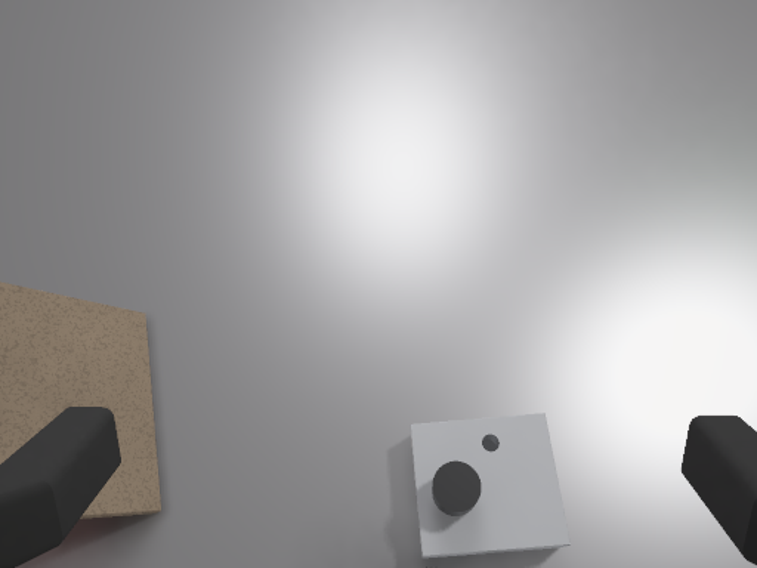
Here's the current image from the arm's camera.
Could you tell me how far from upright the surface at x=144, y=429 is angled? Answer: 33°
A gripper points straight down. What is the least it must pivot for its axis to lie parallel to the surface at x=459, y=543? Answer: 90°
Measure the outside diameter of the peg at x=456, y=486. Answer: 1 inch
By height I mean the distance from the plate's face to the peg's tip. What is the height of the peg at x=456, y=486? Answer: 1 inch
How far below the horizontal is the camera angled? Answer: 64°
